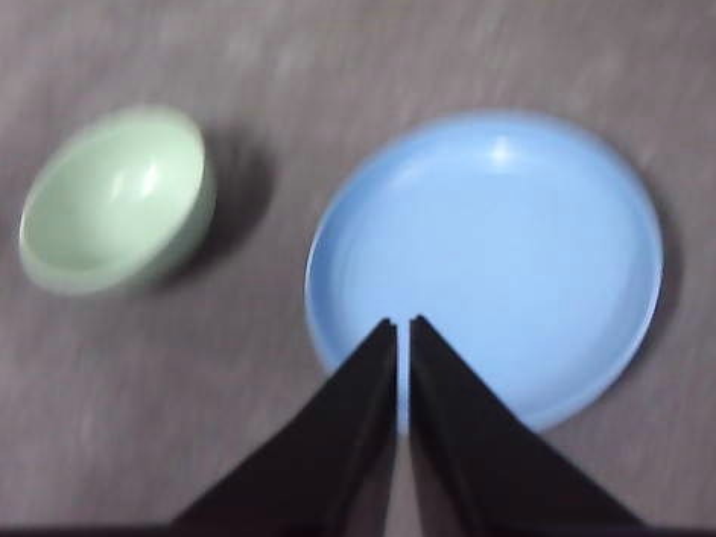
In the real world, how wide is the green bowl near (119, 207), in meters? about 0.137m
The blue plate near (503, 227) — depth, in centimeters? about 41.6cm
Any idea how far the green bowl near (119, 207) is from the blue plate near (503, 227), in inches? about 11.2in
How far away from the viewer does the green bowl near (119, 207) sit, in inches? about 20.0in
